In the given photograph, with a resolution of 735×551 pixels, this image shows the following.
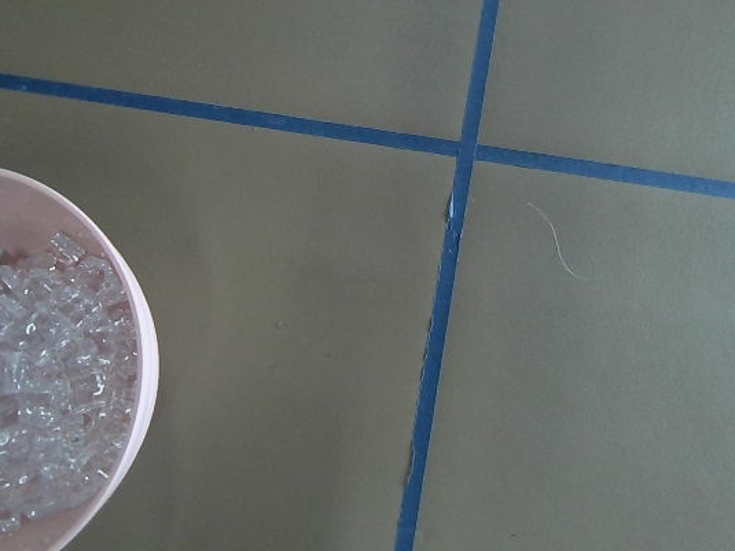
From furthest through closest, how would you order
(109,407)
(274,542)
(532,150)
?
1. (532,150)
2. (274,542)
3. (109,407)

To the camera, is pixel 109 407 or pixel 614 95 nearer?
pixel 109 407

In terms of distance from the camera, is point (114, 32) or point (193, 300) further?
point (114, 32)

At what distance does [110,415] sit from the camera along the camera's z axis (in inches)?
13.54

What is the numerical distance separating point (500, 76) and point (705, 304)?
7.34 inches

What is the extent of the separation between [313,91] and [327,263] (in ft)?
0.366

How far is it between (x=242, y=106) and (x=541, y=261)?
0.212 m

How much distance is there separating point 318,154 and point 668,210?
0.715 feet

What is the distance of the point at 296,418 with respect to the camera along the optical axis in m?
0.377

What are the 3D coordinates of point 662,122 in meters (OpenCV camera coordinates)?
(0.183, -0.095, 0.394)

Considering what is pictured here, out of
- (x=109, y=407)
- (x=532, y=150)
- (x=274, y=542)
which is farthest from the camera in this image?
(x=532, y=150)

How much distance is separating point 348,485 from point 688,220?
0.259 m

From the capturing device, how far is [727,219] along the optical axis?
0.385m

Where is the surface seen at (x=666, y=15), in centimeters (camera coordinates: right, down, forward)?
(19.1, -16.6, 40.4)

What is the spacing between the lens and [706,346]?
374 millimetres

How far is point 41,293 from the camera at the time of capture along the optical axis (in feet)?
1.143

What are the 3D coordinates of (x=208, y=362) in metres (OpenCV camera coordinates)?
(-0.096, 0.052, 0.383)

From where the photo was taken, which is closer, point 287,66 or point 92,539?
point 92,539

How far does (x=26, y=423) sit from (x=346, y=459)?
0.176 m

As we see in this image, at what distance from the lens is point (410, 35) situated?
1.340ft

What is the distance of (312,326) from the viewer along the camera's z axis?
15.13 inches

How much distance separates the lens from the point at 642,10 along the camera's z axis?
405 mm

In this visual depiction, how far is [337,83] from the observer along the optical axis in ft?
1.331
